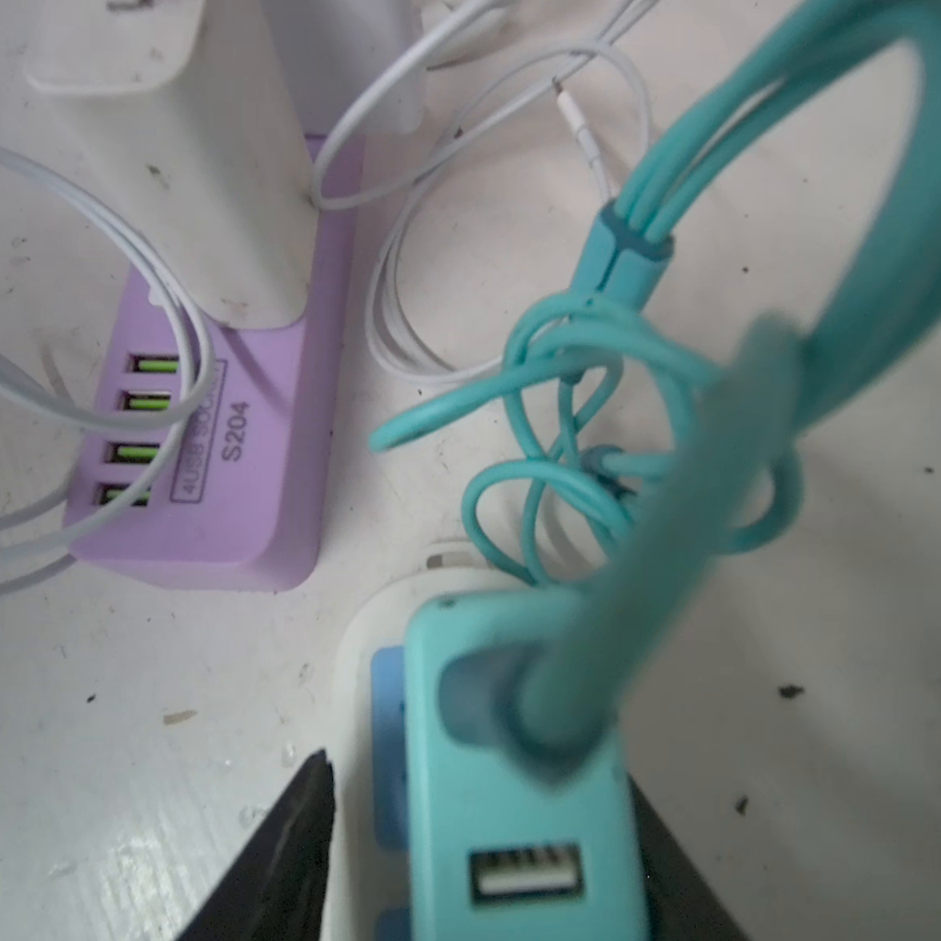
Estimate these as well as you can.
**Question:** Please state the horizontal and vertical adjustment that aligns the gripper's axis with the purple power strip at x=226, y=528. [centimeters]
**Answer:** Left: 5.2cm, then up: 2.5cm

**Question:** How deep is the purple power strip at x=226, y=528 relative to the fingertips, in the gripper's pointing direction, in centimeters?
**Answer:** 3.7cm

